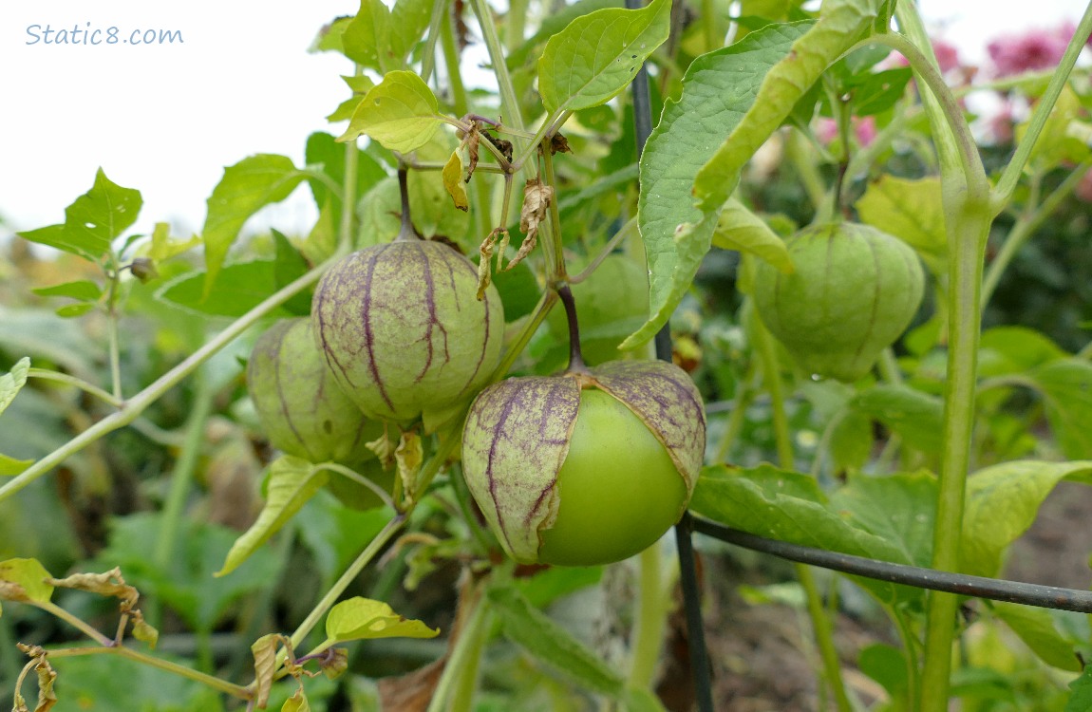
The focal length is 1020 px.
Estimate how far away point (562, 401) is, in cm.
19.9
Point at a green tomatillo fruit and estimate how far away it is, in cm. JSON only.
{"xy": [585, 459], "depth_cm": 19.6}
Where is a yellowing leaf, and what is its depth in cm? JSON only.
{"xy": [277, 506], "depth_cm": 25.2}
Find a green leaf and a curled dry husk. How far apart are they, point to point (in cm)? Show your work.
Green leaf: at (687, 154), depth: about 18.0 cm
Curled dry husk: at (544, 434), depth: about 19.6 cm
Offset across the image: about 5.7 cm
Depth offset = 19.6 - 18.0 = 1.6 cm
Total distance = sqrt(offset across the image^2 + depth offset^2) = sqrt(5.7^2 + 1.6^2) = 5.9 cm
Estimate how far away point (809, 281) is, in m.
0.270
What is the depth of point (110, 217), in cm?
24.1
